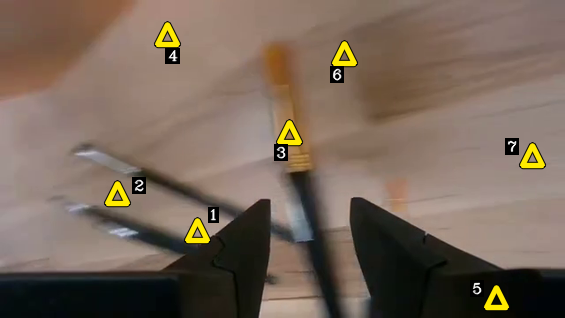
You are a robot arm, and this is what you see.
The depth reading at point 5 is 1.6 in.
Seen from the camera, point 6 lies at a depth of 4.4 in.
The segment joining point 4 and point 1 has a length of 4.4 in.
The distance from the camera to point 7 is 4.0 in.
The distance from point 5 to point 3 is 3.8 in.
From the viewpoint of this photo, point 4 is 5.3 in away.
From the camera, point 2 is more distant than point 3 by 2.5 in.
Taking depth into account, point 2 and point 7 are 8.8 in apart.
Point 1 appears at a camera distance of 7.0 in.
